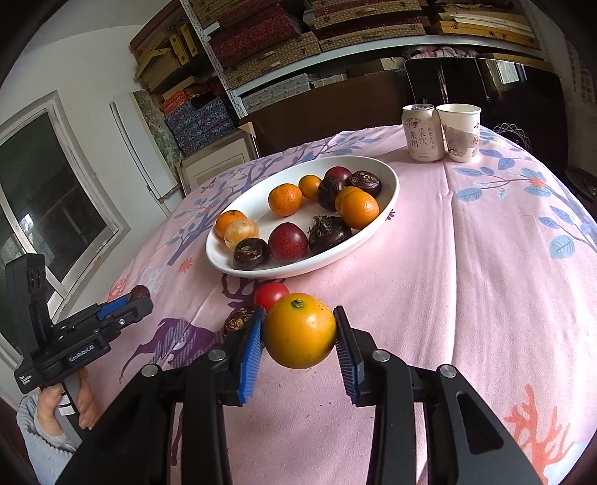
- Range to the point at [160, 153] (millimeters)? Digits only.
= 1278
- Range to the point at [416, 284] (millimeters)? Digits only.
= 170
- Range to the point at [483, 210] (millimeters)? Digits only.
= 186
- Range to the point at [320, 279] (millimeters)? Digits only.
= 216
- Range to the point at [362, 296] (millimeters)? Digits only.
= 184
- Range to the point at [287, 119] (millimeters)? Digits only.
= 1062
